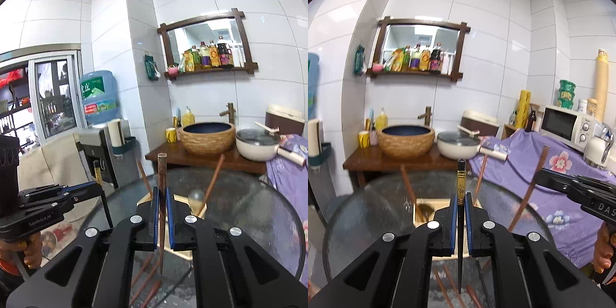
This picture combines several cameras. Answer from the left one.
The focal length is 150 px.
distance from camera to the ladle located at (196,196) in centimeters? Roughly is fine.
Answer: 28 cm
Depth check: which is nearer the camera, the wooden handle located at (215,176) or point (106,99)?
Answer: the wooden handle located at (215,176)
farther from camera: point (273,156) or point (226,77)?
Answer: point (226,77)
